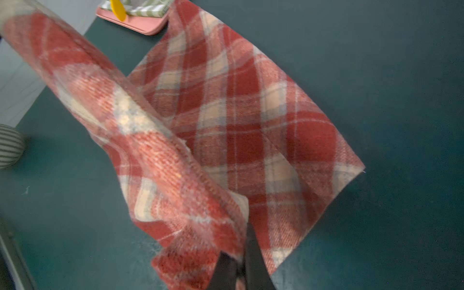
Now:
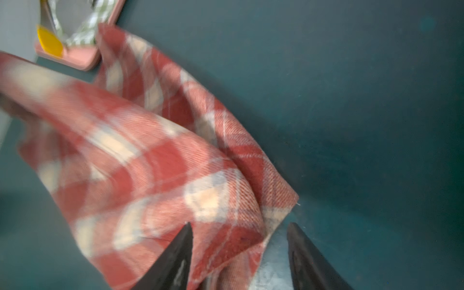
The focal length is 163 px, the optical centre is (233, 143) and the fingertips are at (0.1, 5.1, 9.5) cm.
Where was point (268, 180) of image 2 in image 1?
[341, 143]
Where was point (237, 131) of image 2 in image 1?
[309, 101]
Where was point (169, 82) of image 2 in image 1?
[238, 54]
